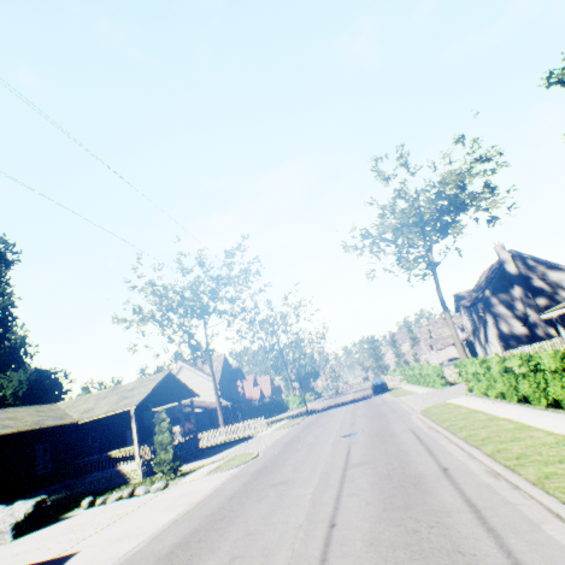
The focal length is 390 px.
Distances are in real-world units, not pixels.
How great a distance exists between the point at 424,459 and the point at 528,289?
4023cm

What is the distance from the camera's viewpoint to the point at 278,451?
22.0 metres

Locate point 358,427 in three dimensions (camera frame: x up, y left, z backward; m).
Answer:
(-7.95, -4.18, -22.92)

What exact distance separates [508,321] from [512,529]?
43372 mm

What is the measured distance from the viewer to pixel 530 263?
45040mm

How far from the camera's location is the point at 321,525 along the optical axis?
28.5ft

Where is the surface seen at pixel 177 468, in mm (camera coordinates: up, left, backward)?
(-10323, 6011, -22823)

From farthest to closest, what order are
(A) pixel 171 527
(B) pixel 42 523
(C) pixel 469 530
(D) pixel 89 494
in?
(D) pixel 89 494 → (B) pixel 42 523 → (A) pixel 171 527 → (C) pixel 469 530

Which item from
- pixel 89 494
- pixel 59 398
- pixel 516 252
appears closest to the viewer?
pixel 89 494

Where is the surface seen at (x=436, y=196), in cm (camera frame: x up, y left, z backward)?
(837, -1463, -3686)

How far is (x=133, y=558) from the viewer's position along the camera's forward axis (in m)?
9.86

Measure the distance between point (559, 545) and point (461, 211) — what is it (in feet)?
121

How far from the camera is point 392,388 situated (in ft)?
165

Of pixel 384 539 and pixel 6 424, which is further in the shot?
pixel 6 424

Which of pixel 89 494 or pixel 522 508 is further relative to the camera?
pixel 89 494

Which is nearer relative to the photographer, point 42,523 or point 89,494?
point 42,523

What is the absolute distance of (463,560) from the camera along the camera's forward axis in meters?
5.90

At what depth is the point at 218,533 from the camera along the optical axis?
10.1 m

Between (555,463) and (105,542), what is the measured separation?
466 inches

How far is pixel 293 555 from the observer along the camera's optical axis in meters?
7.54

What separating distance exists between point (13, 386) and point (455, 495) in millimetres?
68952

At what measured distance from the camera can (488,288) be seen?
147 ft

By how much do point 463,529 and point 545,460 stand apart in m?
3.15
